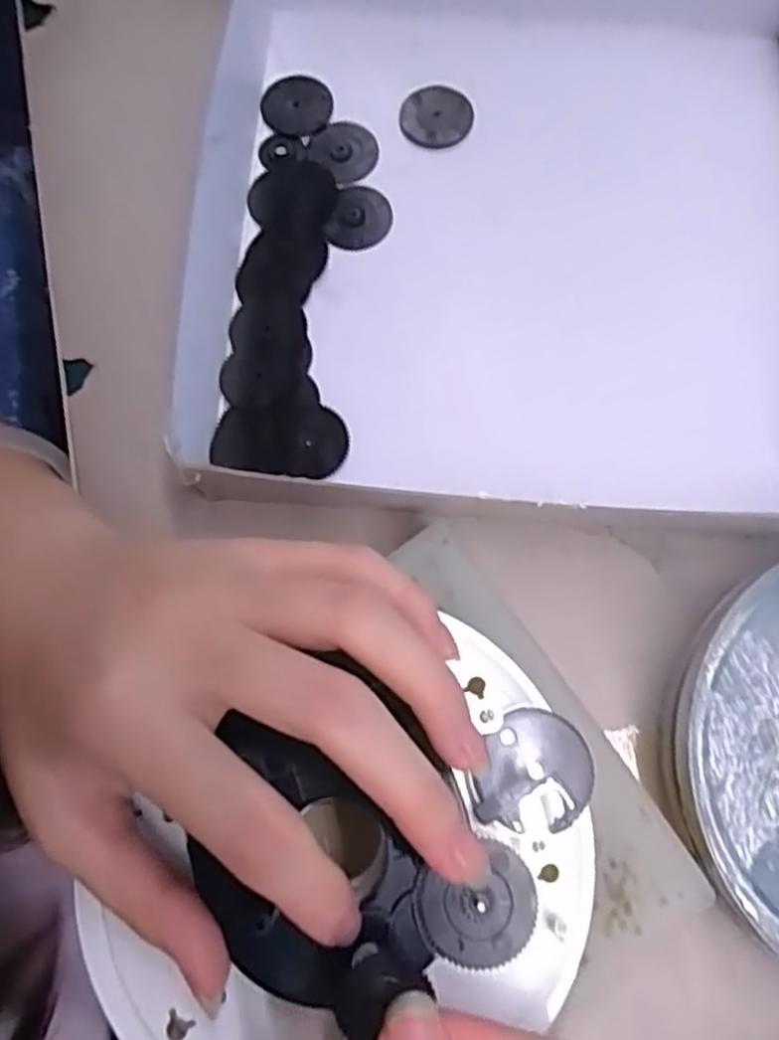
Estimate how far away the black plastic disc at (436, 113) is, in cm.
28.0
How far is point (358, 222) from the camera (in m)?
0.27
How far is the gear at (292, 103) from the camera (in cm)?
28.2
